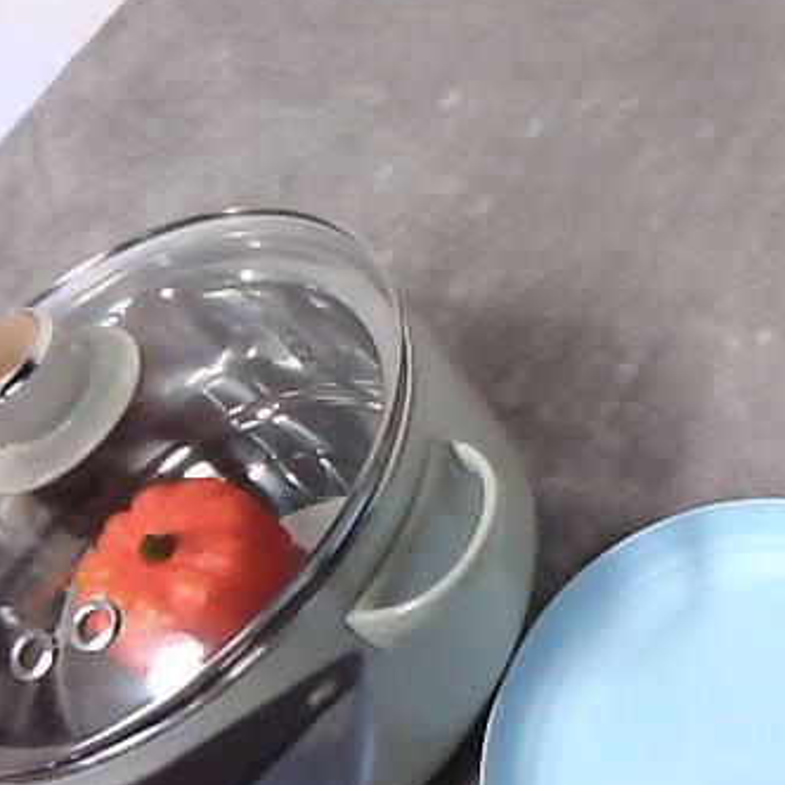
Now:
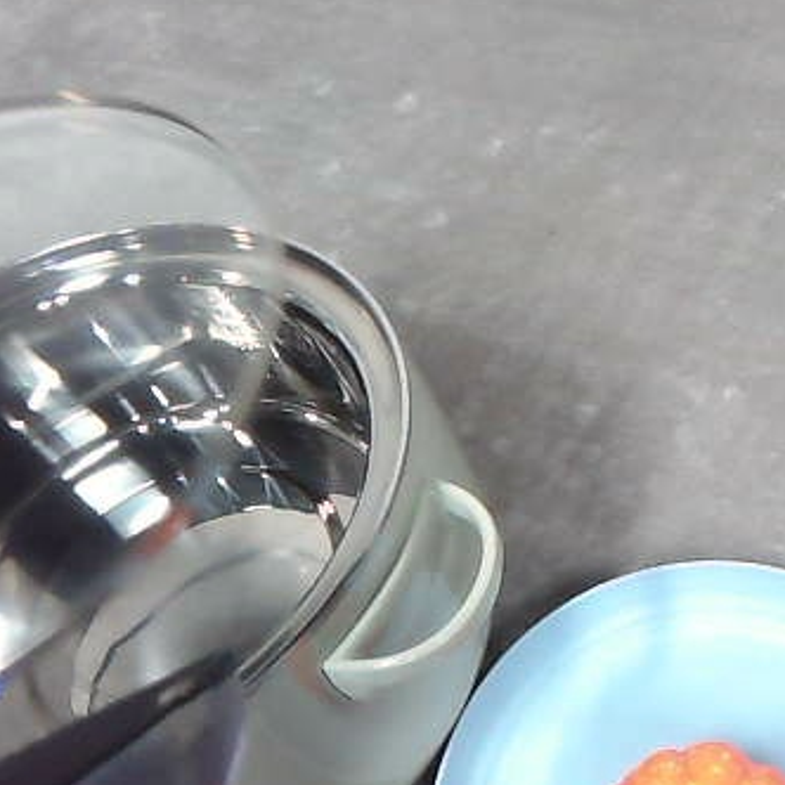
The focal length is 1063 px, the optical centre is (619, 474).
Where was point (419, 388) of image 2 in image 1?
[434, 354]
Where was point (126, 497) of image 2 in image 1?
hidden
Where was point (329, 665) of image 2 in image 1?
[351, 617]
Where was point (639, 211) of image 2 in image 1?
[672, 170]
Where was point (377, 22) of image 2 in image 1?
[422, 28]
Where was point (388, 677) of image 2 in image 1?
[406, 622]
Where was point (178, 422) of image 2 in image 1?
[237, 424]
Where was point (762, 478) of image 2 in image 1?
out of view
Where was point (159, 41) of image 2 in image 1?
[231, 77]
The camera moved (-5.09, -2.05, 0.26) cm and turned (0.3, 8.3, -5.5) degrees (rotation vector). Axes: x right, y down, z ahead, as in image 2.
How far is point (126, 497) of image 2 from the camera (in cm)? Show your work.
Match in image 1: hidden, so can't triangulate
Estimated depth ≈ 45.9 cm
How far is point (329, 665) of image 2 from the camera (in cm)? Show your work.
Match in image 1: (351, 617)
Lens distortion: small
With the camera's turn undone = (351, 617) rotated by (-0.3, -8.3, 5.5) degrees = (166, 595)
Disparity in x = 166 - 329 = -163 px
Pixels from centre = 166 - 619 = -453 px
Depth = (focal length · move right - pixels from centre · move ahead) / disparity = (1063 · (-5.09) - (-453) · 0.26) / (-163) = (-5410.67 - (-117.78)) / (-163) = -5292.89 / (-163) = 32.5 cm
